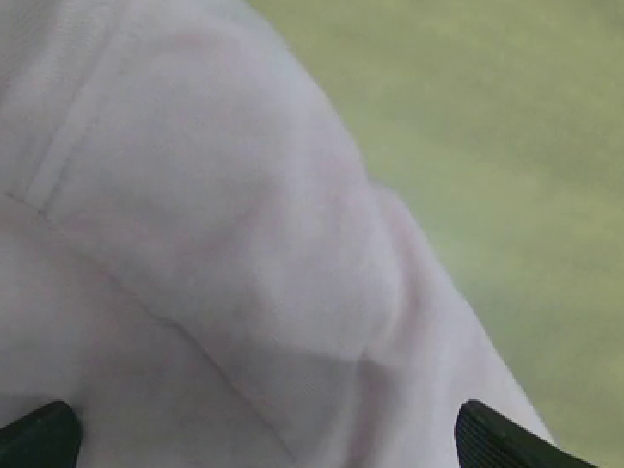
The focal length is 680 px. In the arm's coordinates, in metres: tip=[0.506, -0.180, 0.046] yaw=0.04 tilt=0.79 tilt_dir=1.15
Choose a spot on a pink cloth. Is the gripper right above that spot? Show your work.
Pink cloth: pixel (50, 155)
Where the gripper would land: (238, 399)
Error right in the picture ≈ -0.039 m
Error up in the picture ≈ 0.056 m
Picture right, in the arm's axes = (cos(yaw), sin(yaw)) = (cos(0.04), sin(0.04)) = (0.999, 0.040)
Picture up, in the arm's axes = (-sin(yaw), cos(yaw)) = (-0.040, 0.999)
Move = error right · picture right + error up · picture up = -0.039 · (0.999, 0.040) + 0.056 · (-0.040, 0.999) = (-0.041, 0.054) m
Goal = tip + move = (0.506, -0.180) + (-0.041, 0.054) = (0.465, -0.126) m
Distance to move = √((-0.041)² + 0.054²) = 0.068 m
Lined up (within 0.02 m)? 0.068 ≥ 0.02, so no
